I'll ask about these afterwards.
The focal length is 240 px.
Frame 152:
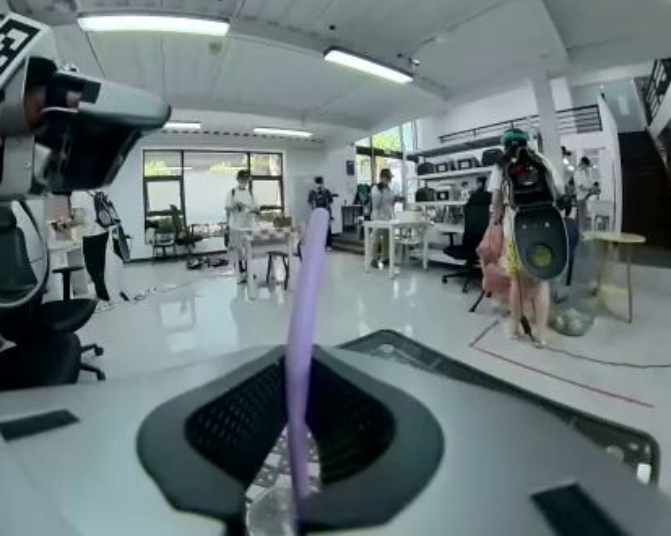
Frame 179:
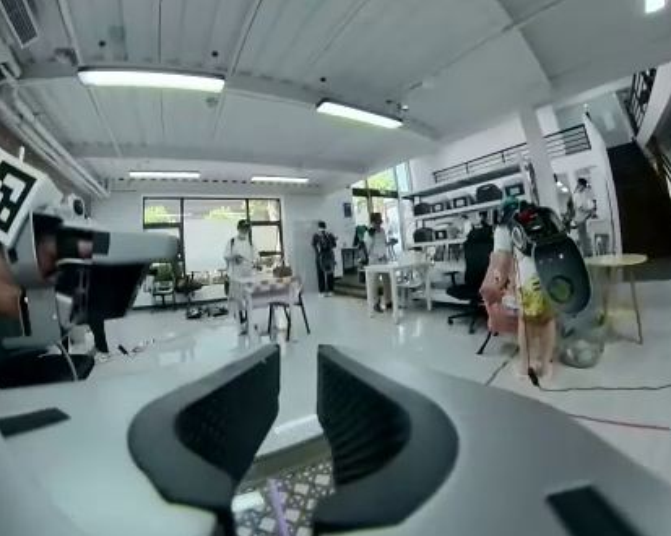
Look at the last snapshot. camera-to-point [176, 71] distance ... 128 centimetres
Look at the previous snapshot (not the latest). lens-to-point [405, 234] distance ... 411 centimetres
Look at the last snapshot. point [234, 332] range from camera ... 331 centimetres
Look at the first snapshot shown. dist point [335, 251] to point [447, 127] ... 408 centimetres
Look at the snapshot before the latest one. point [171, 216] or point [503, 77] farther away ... point [171, 216]
